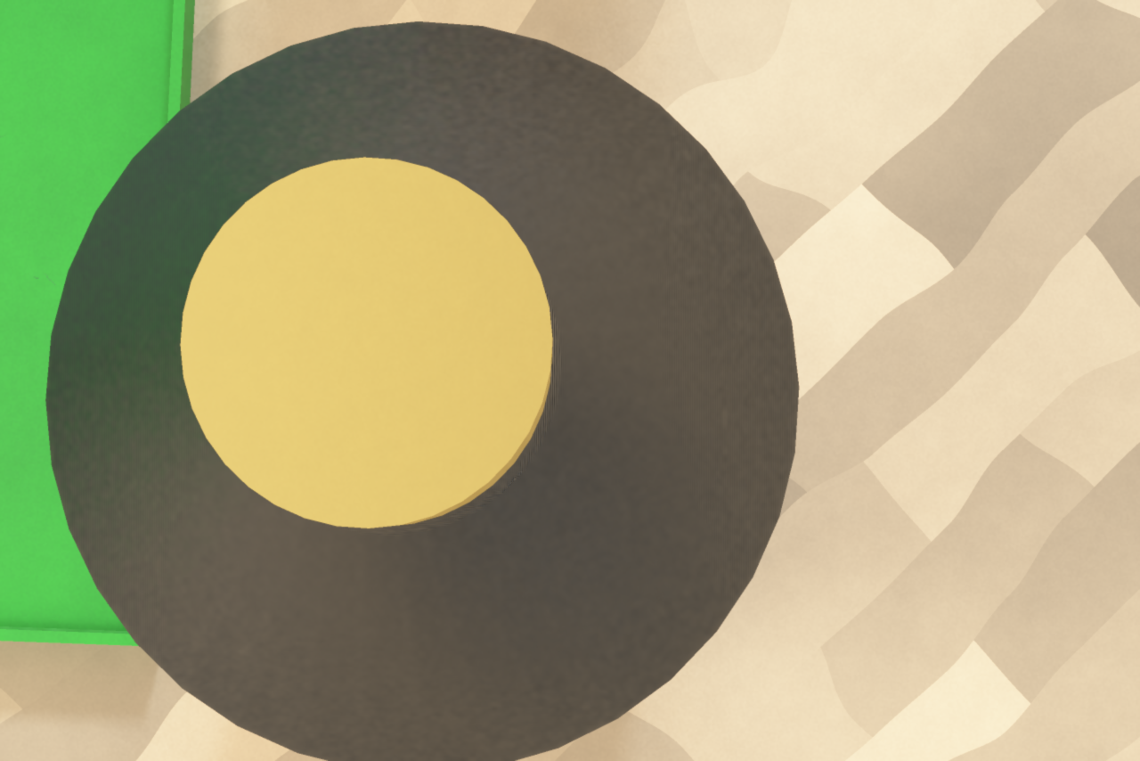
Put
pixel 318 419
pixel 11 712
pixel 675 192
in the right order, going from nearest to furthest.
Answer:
1. pixel 318 419
2. pixel 675 192
3. pixel 11 712

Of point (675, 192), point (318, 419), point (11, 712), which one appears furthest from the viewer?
point (11, 712)

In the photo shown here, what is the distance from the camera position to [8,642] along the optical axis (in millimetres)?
482

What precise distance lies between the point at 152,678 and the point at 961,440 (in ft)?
0.617

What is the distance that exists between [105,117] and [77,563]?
10.0cm

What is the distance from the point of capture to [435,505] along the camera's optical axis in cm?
17.4

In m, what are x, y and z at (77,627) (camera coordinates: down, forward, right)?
(0.055, 0.479, -0.109)

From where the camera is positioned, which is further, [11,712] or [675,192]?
[11,712]

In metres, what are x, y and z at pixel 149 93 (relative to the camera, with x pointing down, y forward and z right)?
(-0.064, 0.486, -0.094)

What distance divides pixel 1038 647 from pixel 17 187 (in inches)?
9.84

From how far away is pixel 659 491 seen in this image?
0.736 ft

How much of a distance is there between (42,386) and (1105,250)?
0.240m

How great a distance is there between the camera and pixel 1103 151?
0.491 m

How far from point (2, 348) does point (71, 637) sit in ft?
0.219

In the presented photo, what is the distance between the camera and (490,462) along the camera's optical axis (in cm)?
17.5

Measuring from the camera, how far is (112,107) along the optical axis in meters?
0.486

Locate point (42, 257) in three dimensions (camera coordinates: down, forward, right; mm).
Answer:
(-28, 484, -118)

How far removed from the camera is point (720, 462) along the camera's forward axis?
0.235 m

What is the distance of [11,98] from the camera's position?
1.595 feet

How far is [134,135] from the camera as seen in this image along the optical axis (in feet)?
1.594

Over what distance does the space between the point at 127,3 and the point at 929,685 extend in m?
0.236

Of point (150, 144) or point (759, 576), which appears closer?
point (150, 144)

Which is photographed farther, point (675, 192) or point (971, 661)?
point (971, 661)
